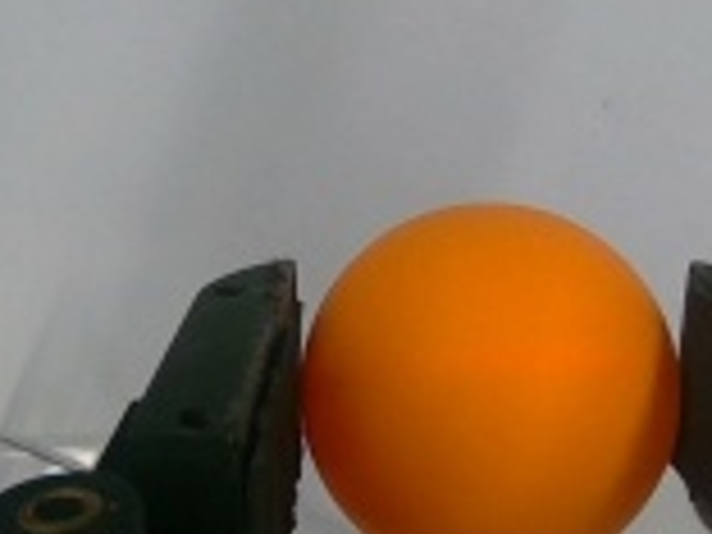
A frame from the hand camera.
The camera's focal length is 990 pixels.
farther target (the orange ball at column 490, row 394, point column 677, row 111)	point column 677, row 111
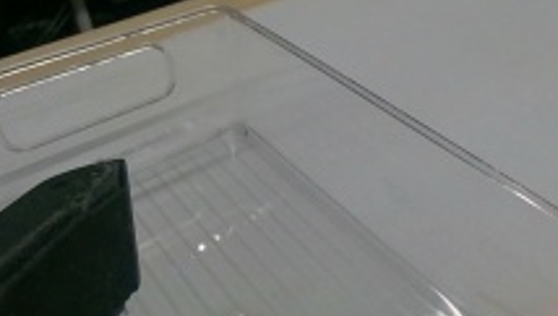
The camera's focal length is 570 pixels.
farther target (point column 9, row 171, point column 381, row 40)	point column 381, row 40
